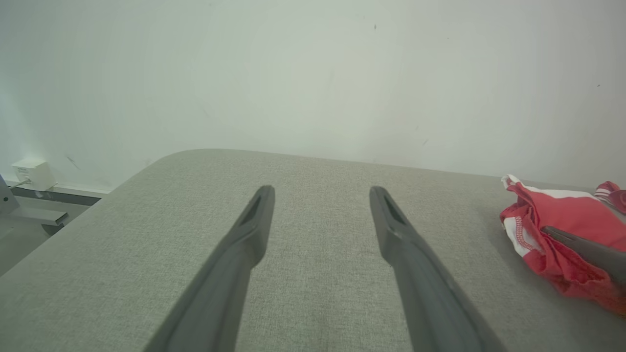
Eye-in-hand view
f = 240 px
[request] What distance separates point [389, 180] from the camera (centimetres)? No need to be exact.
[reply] That's 40 cm.
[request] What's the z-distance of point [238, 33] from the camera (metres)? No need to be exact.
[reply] The camera is 0.53 m from point [238, 33].
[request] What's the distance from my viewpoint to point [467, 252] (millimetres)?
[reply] I'd estimate 264 mm.
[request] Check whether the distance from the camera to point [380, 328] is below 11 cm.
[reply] No.
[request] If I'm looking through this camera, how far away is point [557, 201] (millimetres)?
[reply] 272 mm, roughly.
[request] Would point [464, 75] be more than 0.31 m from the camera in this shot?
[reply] Yes.
